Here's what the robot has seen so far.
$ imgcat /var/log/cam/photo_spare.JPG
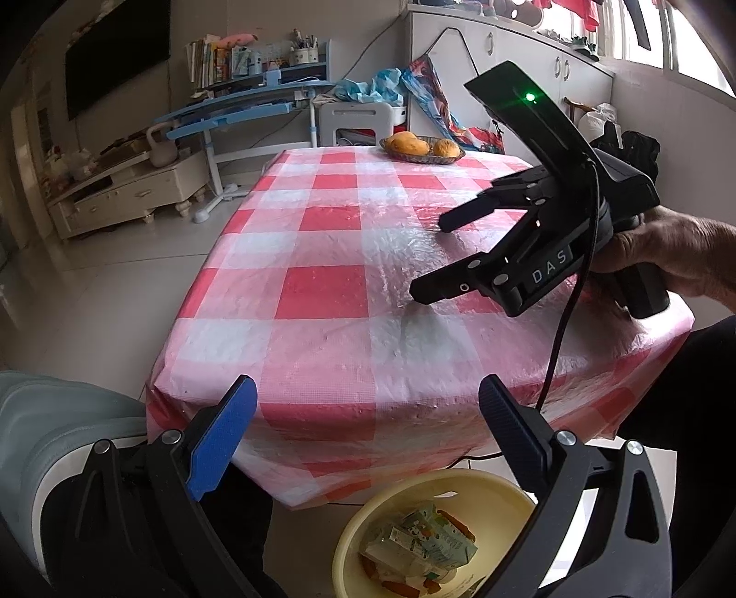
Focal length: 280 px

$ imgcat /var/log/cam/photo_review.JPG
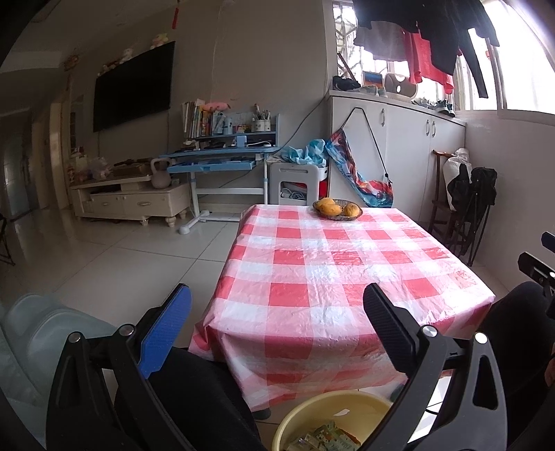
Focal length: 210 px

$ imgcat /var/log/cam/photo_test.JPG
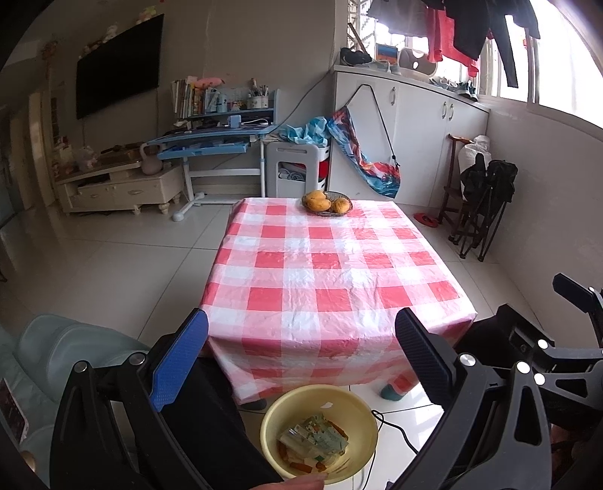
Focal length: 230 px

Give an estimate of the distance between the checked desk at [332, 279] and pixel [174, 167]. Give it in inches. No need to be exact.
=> 64 inches or so.
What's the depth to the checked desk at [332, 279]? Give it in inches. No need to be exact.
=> That's 17 inches.
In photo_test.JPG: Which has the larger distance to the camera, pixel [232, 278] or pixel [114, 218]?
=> Pixel [114, 218] is the farther one.
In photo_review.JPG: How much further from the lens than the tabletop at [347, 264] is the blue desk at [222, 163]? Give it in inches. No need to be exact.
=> Looks like 32 inches.
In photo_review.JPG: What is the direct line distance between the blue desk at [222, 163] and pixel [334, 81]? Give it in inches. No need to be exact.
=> Around 47 inches, point to point.
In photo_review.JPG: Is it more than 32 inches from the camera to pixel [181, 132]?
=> yes
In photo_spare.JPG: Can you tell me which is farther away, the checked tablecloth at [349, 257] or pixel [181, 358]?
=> I think the checked tablecloth at [349, 257].
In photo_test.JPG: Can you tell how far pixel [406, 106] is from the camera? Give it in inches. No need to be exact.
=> It's 49 inches away.
